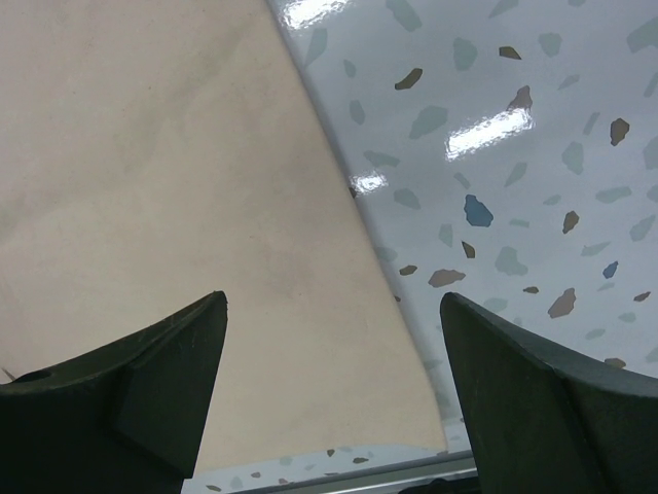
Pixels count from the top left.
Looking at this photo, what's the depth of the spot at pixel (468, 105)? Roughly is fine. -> approx. 19 centimetres
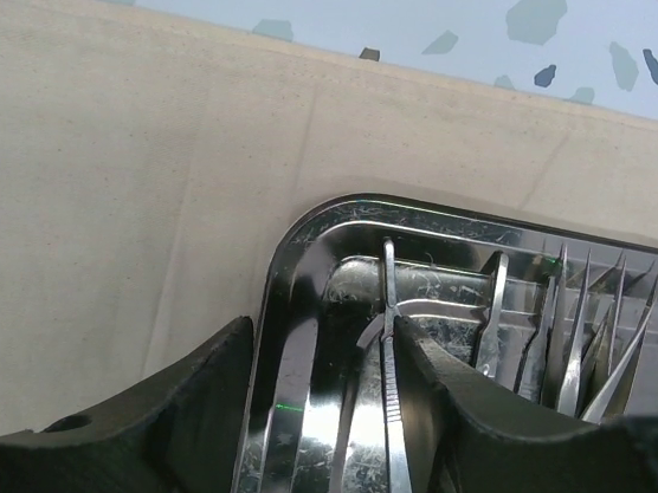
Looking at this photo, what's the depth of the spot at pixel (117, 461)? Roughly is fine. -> approx. 6 centimetres
